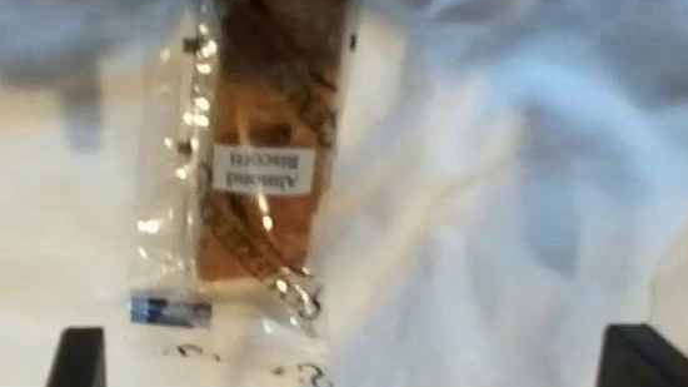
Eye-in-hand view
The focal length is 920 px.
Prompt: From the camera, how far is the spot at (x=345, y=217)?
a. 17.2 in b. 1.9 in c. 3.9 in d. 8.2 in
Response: d

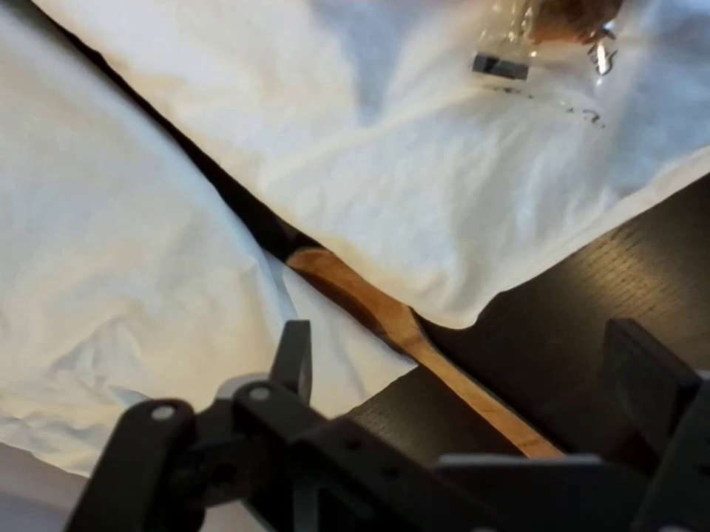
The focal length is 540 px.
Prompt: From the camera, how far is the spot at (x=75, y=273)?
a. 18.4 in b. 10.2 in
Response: b

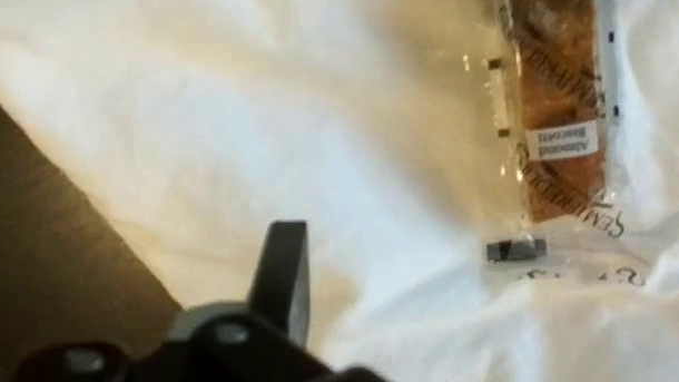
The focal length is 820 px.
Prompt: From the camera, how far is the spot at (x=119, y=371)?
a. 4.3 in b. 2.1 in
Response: a

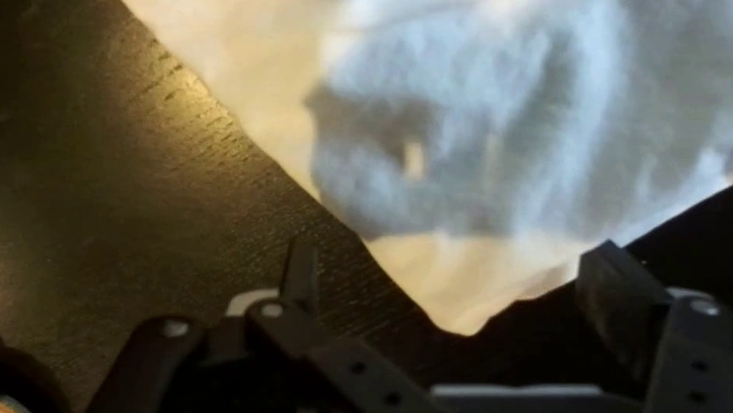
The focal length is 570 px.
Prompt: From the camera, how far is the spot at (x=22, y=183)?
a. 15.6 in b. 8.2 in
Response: b

